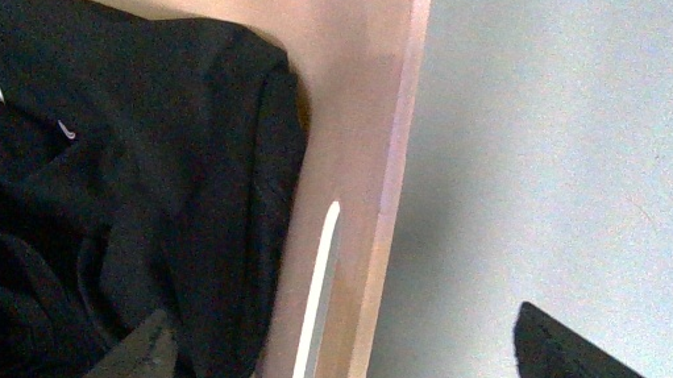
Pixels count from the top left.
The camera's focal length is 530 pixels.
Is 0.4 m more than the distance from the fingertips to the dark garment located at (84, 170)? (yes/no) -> Yes.
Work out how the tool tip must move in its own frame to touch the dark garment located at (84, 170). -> 0.106 m to the left, then 0.042 m down, then 0.148 m forward.
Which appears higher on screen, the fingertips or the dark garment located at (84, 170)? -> The dark garment located at (84, 170).
